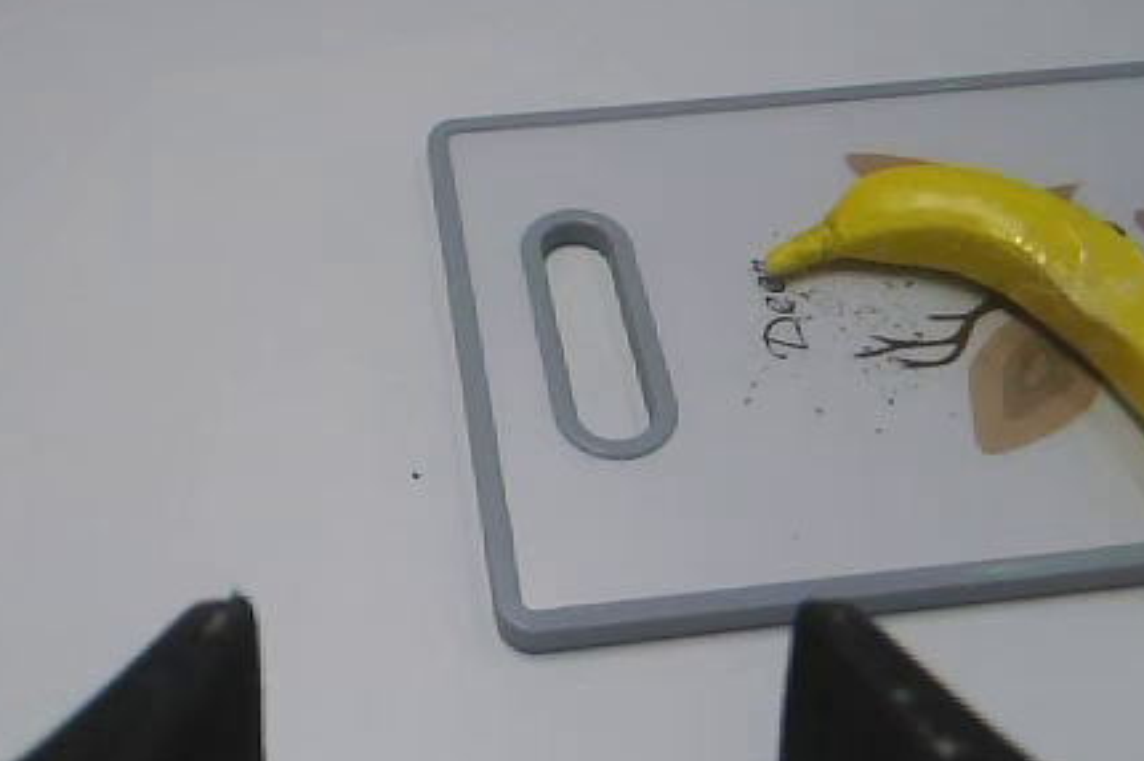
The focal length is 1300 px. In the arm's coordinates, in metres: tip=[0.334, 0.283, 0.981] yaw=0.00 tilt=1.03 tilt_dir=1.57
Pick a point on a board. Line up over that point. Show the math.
Board: at (520, 549)
Spot straight below the gripper: below the image
Error right in the image: about 0.006 m
Error up in the image: about 0.146 m
Image right, in the arm's axes = (cos(yaw), sin(yaw)) = (cos(0.00), sin(0.00)) = (1.000, 0.000)
Image up, in the arm's axes = (-sin(yaw), cos(yaw)) = (0.000, 1.000)
Move = error right * image right + error up * image up = 0.006 * (1.000, 0.000) + 0.146 * (0.000, 1.000) = (0.006, 0.146) m
Target = tip + move = (0.334, 0.283) + (0.006, 0.146) = (0.340, 0.429) m
Length of the move = sqrt(0.006^2 + 0.146^2) = 0.146 m
Lined up before the move (within 0.02 m)? 0.146 >= 0.02, so no
